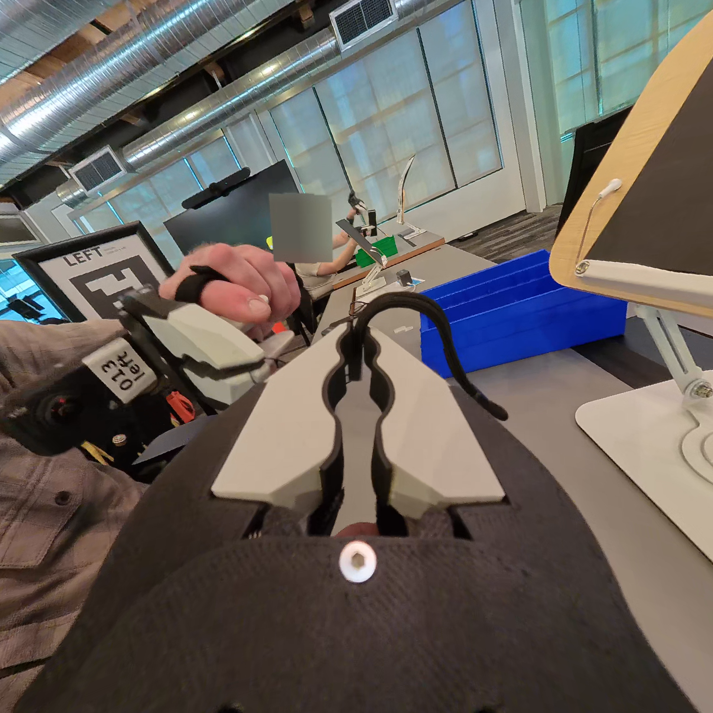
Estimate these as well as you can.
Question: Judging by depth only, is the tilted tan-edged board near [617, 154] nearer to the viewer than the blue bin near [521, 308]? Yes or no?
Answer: yes

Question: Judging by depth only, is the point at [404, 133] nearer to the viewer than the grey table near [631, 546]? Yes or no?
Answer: no

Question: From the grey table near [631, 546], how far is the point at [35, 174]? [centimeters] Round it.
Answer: 666 cm

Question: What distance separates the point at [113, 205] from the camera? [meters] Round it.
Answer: 4.79 m

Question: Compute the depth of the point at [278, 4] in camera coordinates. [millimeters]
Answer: 2453 mm

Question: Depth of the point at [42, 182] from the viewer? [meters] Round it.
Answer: 4.23 m

